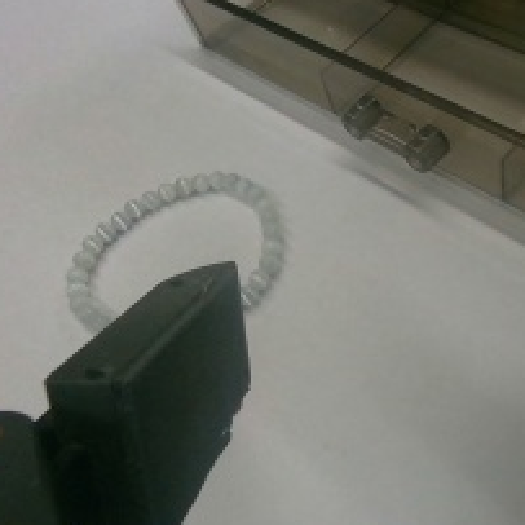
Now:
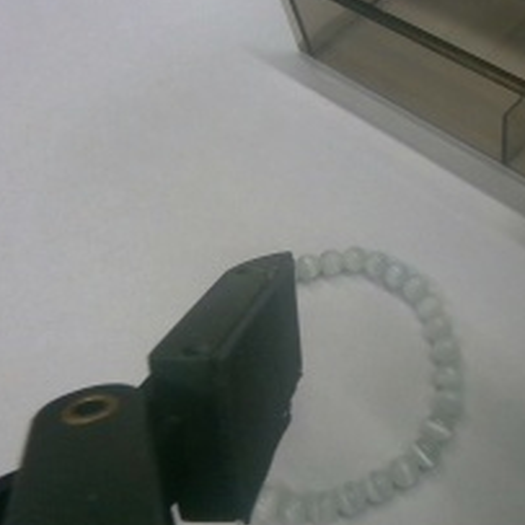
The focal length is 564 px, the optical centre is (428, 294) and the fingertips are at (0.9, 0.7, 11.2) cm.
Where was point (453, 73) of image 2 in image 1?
[286, 47]
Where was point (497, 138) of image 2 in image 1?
[324, 93]
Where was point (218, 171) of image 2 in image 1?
[131, 131]
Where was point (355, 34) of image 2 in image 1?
[244, 32]
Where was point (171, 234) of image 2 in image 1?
[92, 174]
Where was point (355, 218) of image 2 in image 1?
[223, 154]
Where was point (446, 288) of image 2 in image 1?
[278, 195]
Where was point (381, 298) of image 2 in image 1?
[233, 205]
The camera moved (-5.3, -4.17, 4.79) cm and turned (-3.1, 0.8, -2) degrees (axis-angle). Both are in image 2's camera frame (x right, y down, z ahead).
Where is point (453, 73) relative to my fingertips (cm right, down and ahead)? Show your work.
In image 1: (286, 47)
Lens distortion: small
With the camera's turn undone = (286, 47) rotated by (3.1, -0.8, 2) degrees = (283, 4)
Disparity in x = 283 - 453 = -170 px
Pixels from centre = 283 - 428 = -145 px
Depth = (focal length * move right - pixels from centre * move ahead) / disparity = (564 * (-5.3) - (-145) * 4.79) / (-170) = (-2989.2 - (-694.55)) / (-170) = -2294.65 / (-170) = 13.5 cm
Right of the camera = (x - centre x) * depth / focal length = (453 - 428) * 13.5 / 564 = 0.6 cm
Down from the camera = (y - centre y) * depth / focal length = (73 - 294) * 13.5 / 564 = -5.3 cm
From the fingertips = (right, down, depth) - fingertips = (0.6, -5.3, 13.5) - (0.9, 0.7, 11.2) = (-0.3, -6.0, 2.3) cm
Between the fingers? no
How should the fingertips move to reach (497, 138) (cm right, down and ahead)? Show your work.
In image 1: (324, 93)
Lens distortion: small
With the camera's turn undone = (324, 93) rotated by (3.1, -0.8, 2) degrees = (321, 54)
Disparity in x = 321 - 497 = -176 px
Pixels from centre = 321 - 428 = -107 px
Depth = (focal length * move right - pixels from centre * move ahead) / disparity = (564 * (-5.3) - (-107) * 4.79) / (-176) = (-2989.2 - (-512.53)) / (-176) = -2476.67 / (-176) = 14.1 cm
Right of the camera = (x - centre x) * depth / focal length = (497 - 428) * 14.1 / 564 = 1.7 cm
Down from the camera = (y - centre y) * depth / focal length = (138 - 294) * 14.1 / 564 = -3.9 cm
From the fingertips = (right, down, depth) - fingertips = (1.7, -3.9, 14.1) - (0.9, 0.7, 11.2) = (0.8, -4.6, 2.9) cm
Between the fingers? no
